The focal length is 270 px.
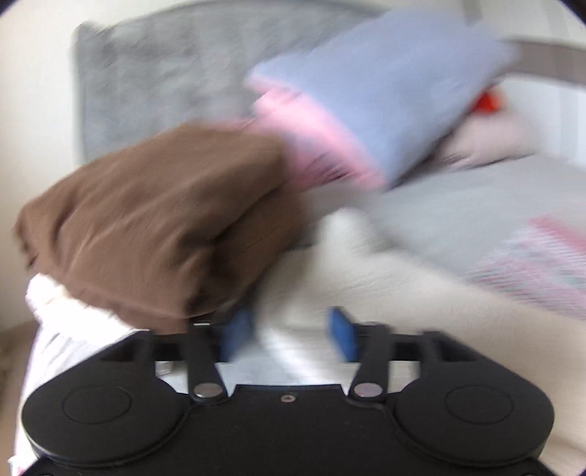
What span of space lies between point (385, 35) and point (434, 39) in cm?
13.9

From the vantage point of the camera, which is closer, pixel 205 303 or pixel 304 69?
pixel 205 303

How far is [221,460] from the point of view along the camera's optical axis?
0.039 meters

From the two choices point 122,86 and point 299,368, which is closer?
point 299,368

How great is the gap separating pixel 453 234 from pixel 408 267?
11.4 cm

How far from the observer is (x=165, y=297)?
15.7cm

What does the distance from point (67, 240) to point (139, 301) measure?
101 mm

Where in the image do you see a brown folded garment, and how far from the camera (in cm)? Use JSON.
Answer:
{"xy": [158, 223], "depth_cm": 17.0}

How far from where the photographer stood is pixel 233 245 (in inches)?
8.41

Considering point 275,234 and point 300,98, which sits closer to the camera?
point 275,234

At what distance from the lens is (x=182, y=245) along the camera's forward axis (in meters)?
0.162

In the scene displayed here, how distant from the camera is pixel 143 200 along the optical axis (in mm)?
202

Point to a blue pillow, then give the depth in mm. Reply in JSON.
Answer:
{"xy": [381, 92], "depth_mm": 470}

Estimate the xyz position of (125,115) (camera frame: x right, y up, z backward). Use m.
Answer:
(-0.494, 0.406, -0.659)

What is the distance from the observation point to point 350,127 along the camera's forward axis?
1.549 feet

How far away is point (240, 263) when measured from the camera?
216 mm

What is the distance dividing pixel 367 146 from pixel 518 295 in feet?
1.222

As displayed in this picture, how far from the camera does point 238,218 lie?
0.778 feet

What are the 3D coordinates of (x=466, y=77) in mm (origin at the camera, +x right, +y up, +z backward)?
(443, 420, -462)
